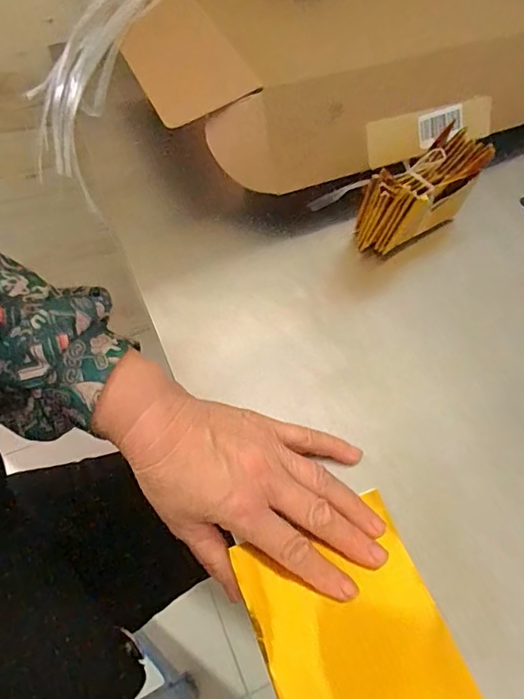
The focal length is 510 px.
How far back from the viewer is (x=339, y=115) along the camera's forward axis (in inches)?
16.28

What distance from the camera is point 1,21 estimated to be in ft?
1.654

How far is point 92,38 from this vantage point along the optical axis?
48.4 centimetres

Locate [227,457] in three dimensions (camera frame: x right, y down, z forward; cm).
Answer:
(-2.1, 6.5, 31.3)

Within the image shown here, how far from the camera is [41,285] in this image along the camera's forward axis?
12.82 inches

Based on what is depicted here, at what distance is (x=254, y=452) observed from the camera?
0.322 metres

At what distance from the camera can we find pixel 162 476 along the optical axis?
1.016ft

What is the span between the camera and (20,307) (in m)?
0.310

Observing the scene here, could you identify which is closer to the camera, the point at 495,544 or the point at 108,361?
the point at 108,361

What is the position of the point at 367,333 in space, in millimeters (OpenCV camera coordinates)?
(87, -13, 422)

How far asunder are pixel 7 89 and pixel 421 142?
462mm

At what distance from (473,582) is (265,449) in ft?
0.547

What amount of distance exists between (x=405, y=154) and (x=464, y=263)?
11.4 cm

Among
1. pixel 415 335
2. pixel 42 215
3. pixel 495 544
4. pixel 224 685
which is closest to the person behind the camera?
pixel 495 544

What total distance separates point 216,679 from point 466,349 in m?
0.818

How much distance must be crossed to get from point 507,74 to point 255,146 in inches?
10.07

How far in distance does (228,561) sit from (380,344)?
20.2cm

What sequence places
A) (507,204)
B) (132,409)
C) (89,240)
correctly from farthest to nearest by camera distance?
(89,240) > (507,204) > (132,409)

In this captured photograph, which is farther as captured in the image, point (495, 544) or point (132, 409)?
point (495, 544)

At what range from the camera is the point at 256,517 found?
308 millimetres

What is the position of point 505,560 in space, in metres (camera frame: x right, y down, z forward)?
(0.163, 0.141, 0.352)

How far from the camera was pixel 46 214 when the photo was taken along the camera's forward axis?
752mm

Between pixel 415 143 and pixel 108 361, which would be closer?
pixel 108 361
